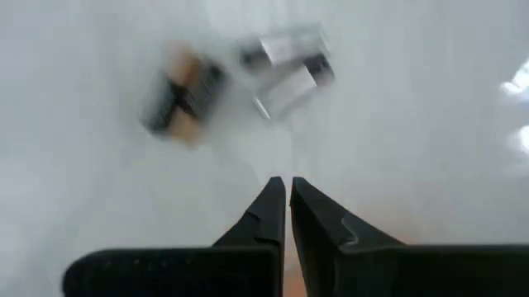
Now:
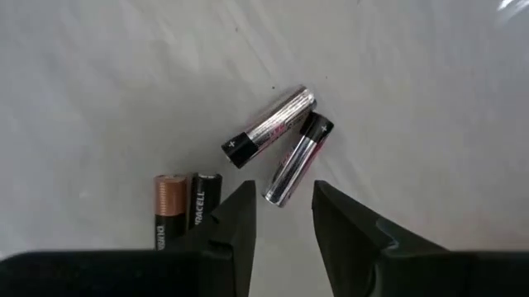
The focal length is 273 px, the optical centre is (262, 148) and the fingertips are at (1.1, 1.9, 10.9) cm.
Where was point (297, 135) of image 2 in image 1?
[300, 63]
